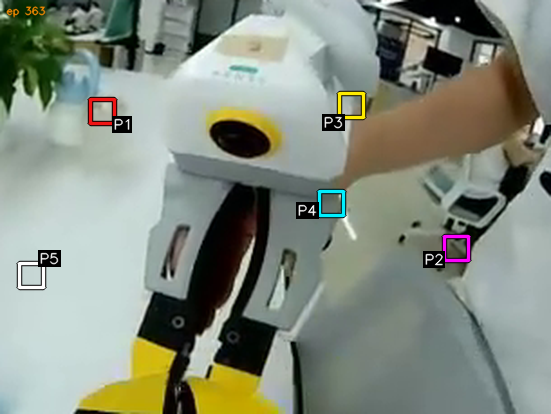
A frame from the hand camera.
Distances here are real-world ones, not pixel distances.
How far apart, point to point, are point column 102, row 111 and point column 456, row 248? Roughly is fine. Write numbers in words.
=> Two hundred eighty-six centimetres.
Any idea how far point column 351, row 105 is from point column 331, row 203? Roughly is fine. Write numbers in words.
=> Four centimetres.
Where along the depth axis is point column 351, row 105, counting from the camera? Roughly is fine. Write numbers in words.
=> Fourteen centimetres.
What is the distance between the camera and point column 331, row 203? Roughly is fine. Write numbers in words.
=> Sixteen centimetres.
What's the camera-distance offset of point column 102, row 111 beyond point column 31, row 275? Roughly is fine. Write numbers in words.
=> Twenty-one centimetres.
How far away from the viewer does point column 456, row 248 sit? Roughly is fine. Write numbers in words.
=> Two hundred eighty centimetres.
